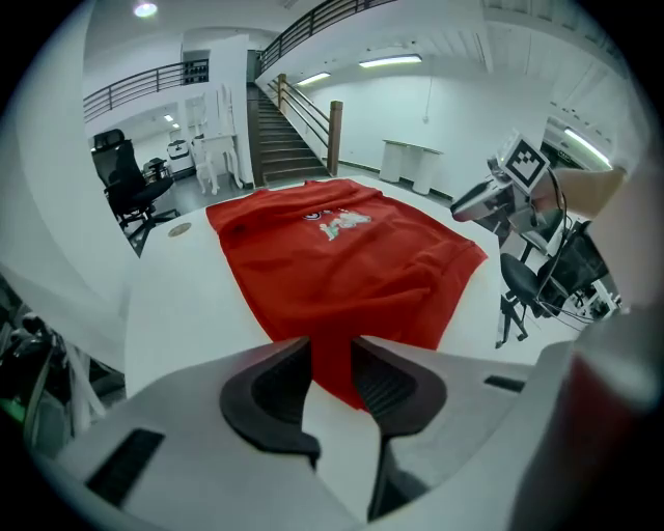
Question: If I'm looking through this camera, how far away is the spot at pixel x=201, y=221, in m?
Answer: Close to 0.289 metres.

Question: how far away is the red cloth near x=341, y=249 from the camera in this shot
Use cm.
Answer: Around 22.7 centimetres.

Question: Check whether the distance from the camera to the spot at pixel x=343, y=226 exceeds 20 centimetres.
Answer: Yes.

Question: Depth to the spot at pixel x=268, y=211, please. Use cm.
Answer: 25.5 centimetres from the camera.

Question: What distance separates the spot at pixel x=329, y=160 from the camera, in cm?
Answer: It's 250.3 centimetres away.

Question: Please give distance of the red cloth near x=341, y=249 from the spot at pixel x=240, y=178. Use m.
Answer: Looks like 2.438 metres.

